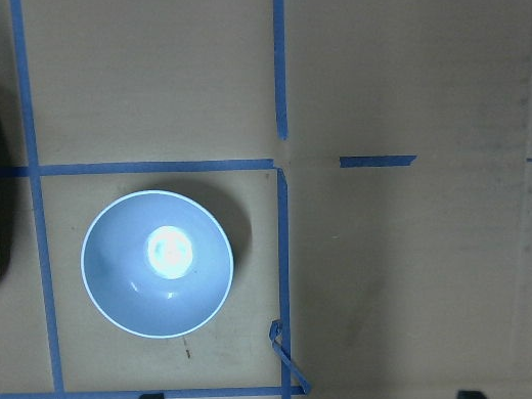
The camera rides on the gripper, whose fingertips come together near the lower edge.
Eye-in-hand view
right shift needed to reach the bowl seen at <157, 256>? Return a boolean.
false
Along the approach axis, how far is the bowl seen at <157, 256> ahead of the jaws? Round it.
Roughly 31 cm ahead of the tips.
